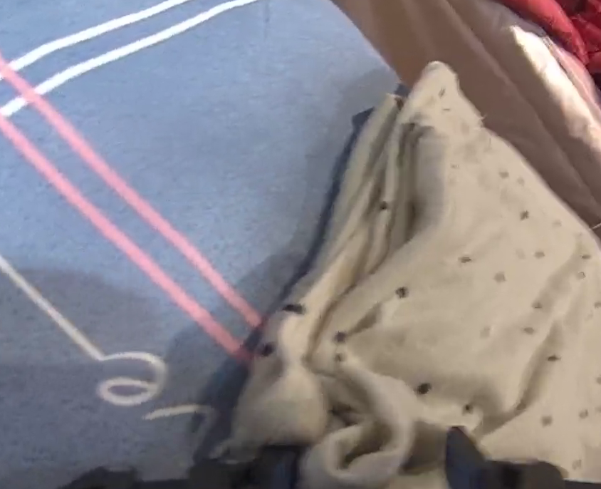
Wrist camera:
> Give the depth of point (329, 38) relative to the camera.
24.8 centimetres
> Tell me the distance from the viewpoint to point (193, 327).
13.8 centimetres
> Determine the distance from point (222, 199) to point (107, 163).
3.9 centimetres
> farther from camera: point (222, 199) or point (326, 16)?
point (326, 16)
